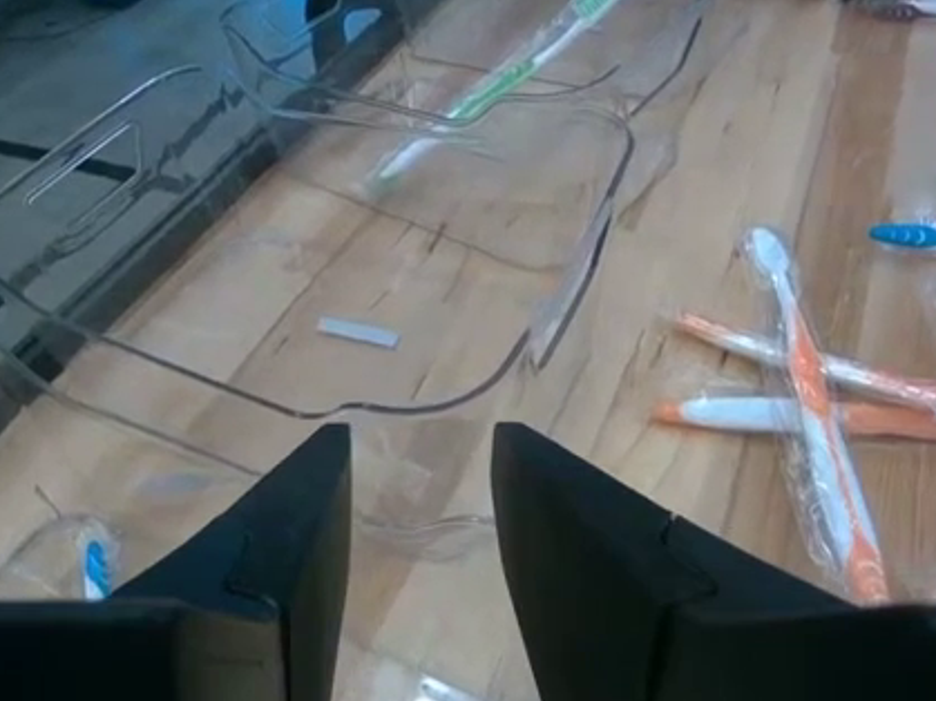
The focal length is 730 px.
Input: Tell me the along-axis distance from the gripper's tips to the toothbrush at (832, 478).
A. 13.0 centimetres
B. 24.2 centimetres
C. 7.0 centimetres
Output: A
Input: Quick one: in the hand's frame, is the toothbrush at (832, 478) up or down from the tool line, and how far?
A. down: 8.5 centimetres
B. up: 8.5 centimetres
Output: A
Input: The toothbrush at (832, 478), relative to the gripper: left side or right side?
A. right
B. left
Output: A
